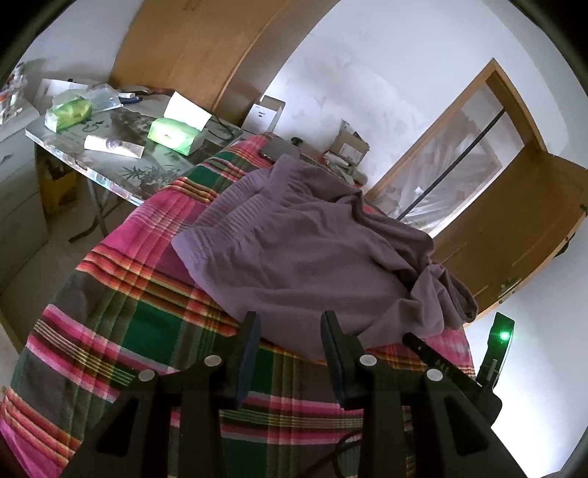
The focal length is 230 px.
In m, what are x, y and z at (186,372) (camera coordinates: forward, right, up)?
(0.069, -0.038, -0.042)

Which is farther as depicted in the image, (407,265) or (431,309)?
(407,265)

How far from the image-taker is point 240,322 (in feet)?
0.53

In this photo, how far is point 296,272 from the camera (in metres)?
0.23

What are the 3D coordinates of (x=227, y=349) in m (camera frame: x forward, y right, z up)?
(0.084, -0.026, -0.037)

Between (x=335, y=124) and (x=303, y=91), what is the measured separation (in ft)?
0.97

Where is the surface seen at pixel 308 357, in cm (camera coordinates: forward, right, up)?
(18.4, 1.5, -8.7)

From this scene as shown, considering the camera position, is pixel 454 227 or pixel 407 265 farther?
pixel 454 227

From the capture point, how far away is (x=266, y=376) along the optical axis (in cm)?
15.8

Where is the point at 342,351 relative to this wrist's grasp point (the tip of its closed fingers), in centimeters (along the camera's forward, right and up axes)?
(-4.6, 2.1, -0.3)

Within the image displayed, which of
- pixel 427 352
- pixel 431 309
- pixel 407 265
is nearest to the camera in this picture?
pixel 427 352

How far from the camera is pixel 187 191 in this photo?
224 millimetres

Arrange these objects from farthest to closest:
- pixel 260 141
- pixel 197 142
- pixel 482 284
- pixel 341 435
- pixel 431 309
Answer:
pixel 482 284 > pixel 197 142 > pixel 260 141 > pixel 431 309 > pixel 341 435

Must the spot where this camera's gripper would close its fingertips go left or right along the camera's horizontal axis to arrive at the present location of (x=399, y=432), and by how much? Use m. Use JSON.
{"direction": "right", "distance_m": 0.030}

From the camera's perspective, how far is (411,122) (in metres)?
1.07

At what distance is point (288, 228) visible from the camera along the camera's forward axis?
9.93 inches

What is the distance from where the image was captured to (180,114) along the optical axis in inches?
16.41

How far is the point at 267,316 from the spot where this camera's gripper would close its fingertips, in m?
0.04

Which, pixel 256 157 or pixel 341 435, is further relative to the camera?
pixel 256 157

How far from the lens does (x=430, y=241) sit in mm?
397

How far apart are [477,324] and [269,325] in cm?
160.0

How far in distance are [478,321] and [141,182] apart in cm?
179.4

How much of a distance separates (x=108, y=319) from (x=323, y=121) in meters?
1.45

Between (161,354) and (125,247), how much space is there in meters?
0.09

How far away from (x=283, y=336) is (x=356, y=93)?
1.42m

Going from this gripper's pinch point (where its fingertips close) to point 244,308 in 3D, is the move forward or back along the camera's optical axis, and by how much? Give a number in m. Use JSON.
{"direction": "forward", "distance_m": 0.032}

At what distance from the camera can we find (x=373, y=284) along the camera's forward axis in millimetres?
306
